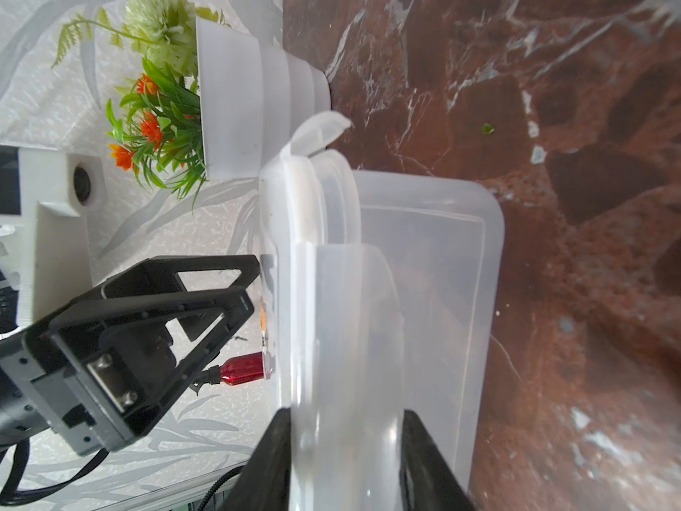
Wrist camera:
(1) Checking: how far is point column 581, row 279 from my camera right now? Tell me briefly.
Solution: 0.096 m or so.
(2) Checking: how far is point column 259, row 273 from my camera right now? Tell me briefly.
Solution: 0.224 m or so.
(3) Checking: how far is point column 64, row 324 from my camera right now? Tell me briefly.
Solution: 0.123 m or so.
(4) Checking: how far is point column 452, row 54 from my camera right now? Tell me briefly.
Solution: 0.142 m or so.
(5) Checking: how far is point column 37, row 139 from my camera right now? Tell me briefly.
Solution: 0.431 m or so.
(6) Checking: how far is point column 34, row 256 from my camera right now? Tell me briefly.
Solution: 0.142 m or so.
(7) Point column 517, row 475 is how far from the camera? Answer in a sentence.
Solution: I'd estimate 0.122 m.
